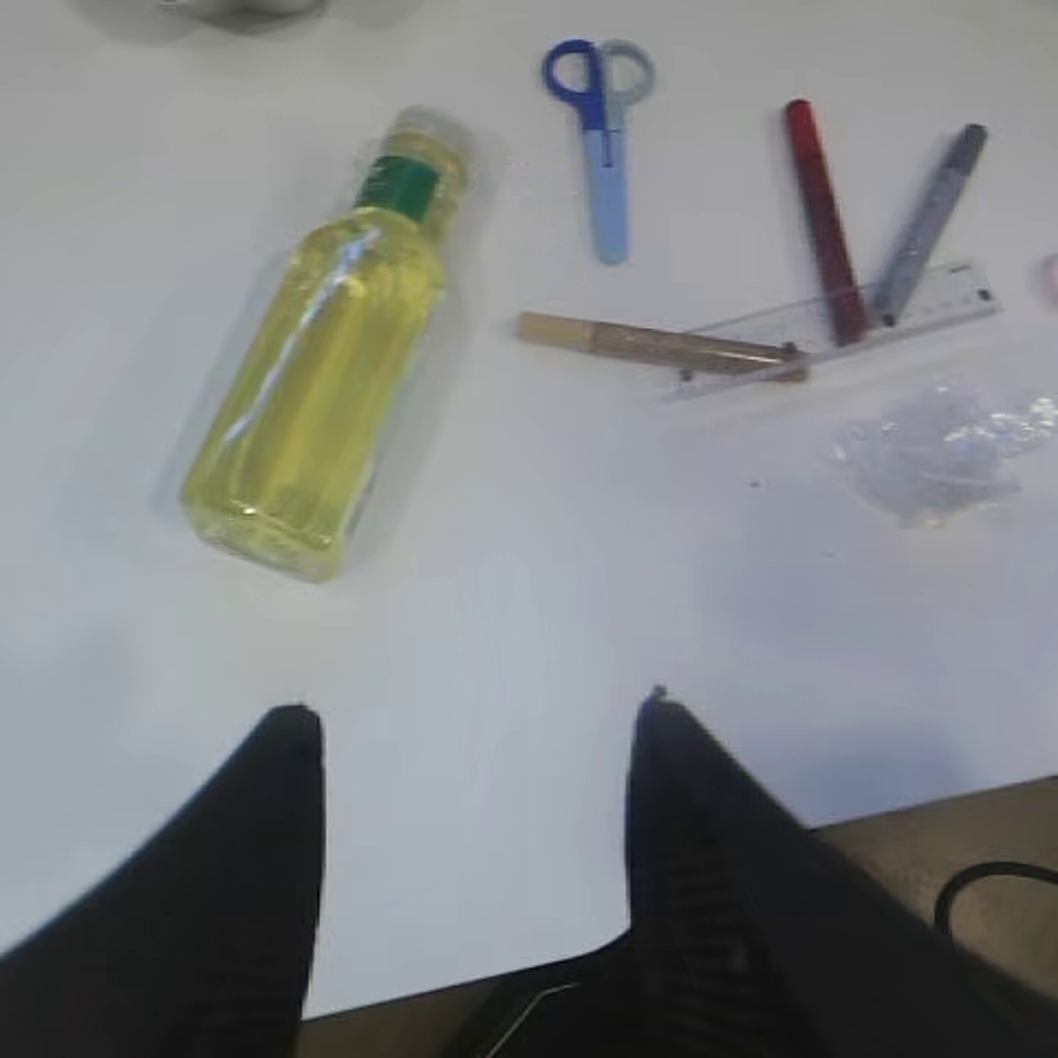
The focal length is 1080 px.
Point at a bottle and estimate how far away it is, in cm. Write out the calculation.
Pixel: (278, 479)
Edge pixels: (268, 308), (410, 361)
Span in the image = sqrt((410 - 268)^2 + (361 - 308)^2) = 152 px
Real span: about 5.8 cm
Depth = focal length * real span / span in the image = 1080 * 5.8 / 152 = 41.2 cm
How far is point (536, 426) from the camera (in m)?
0.463
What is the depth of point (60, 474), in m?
0.436
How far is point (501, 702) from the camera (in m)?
0.421
